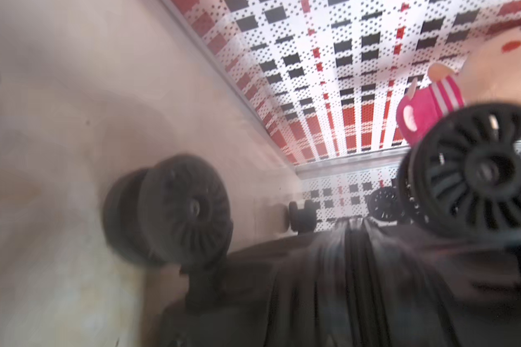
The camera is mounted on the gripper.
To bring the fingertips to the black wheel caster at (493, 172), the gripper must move 9.0 cm to the right, 4.6 cm up and 3.5 cm forward.
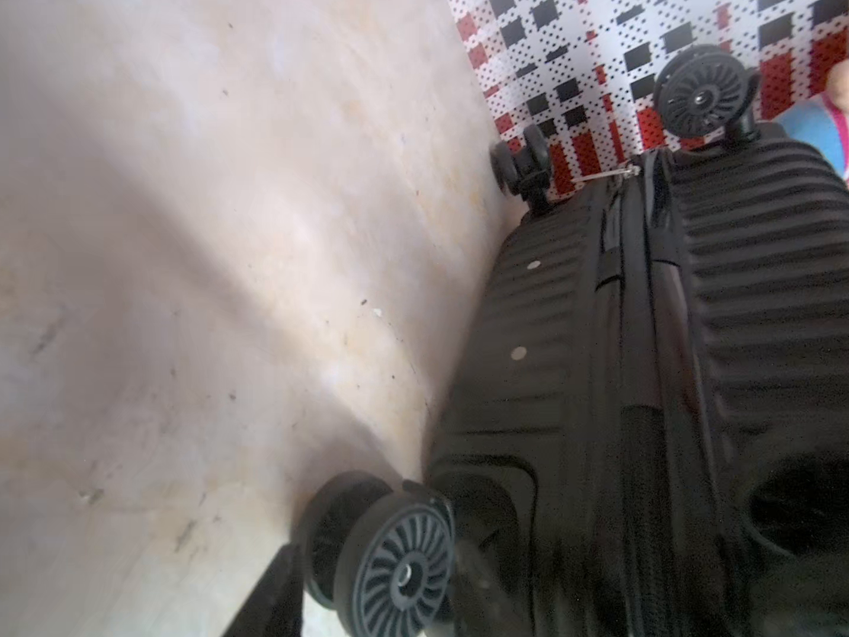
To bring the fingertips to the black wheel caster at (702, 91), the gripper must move 24.0 cm to the right, 10.7 cm up and 27.3 cm forward.
